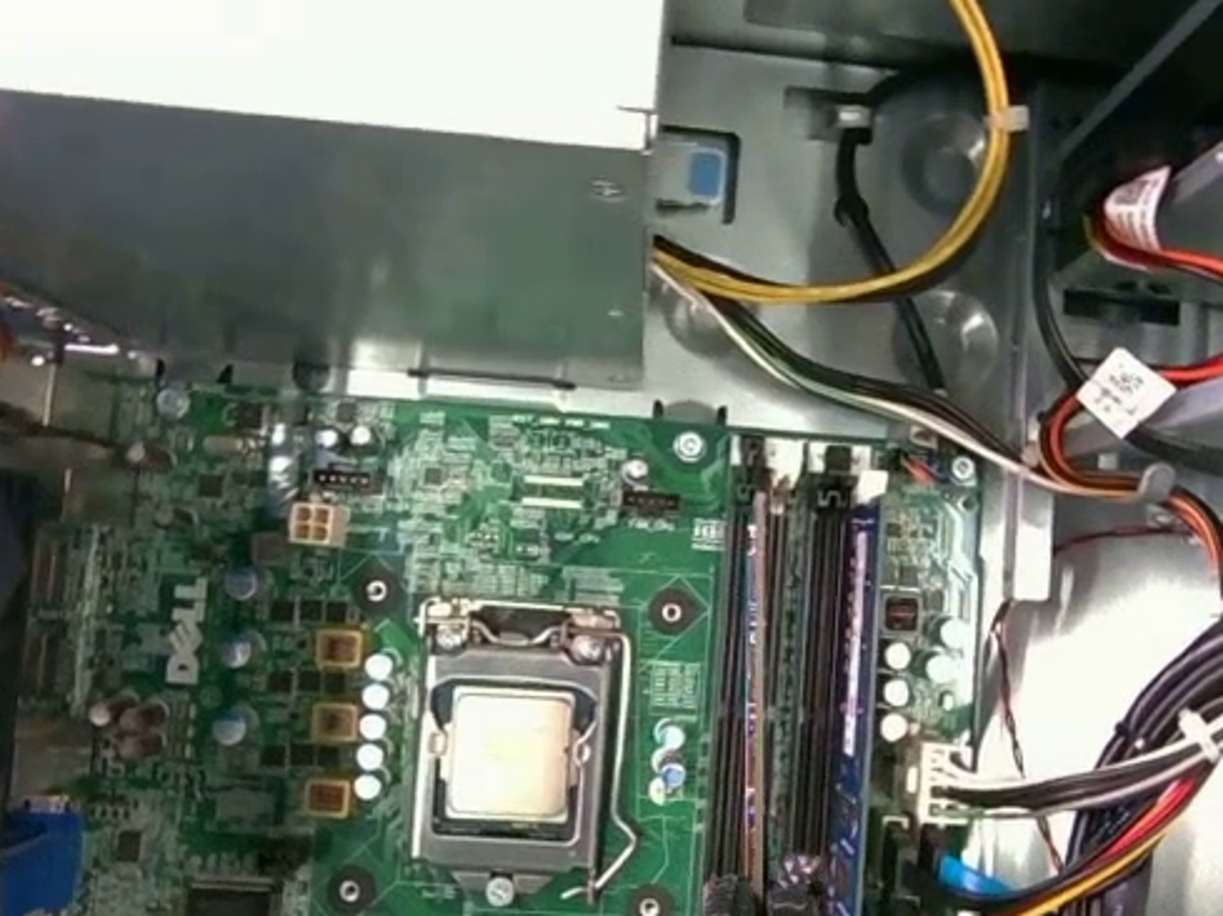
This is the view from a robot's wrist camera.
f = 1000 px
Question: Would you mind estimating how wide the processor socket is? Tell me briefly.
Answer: I'd say 4.5 cm.

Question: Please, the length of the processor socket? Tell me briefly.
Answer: Estimated 7.0 cm.

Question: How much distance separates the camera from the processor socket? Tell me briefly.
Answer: 24.5 cm from the camera.

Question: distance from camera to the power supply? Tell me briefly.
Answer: The depth is 11.6 cm.

